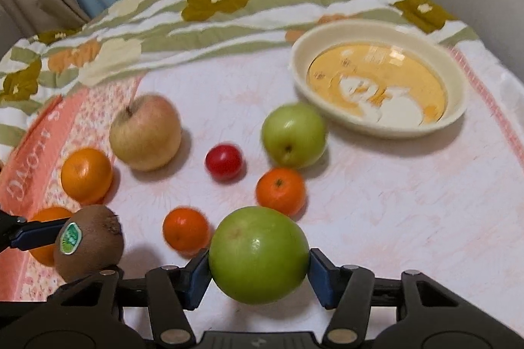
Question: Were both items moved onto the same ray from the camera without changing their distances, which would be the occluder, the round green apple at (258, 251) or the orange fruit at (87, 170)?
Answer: the round green apple

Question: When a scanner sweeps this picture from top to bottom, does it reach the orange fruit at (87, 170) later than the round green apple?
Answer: no

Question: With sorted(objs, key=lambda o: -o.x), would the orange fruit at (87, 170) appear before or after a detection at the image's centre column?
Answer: after

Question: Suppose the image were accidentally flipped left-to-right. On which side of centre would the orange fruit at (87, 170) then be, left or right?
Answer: right

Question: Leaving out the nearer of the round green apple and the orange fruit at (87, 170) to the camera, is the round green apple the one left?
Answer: no

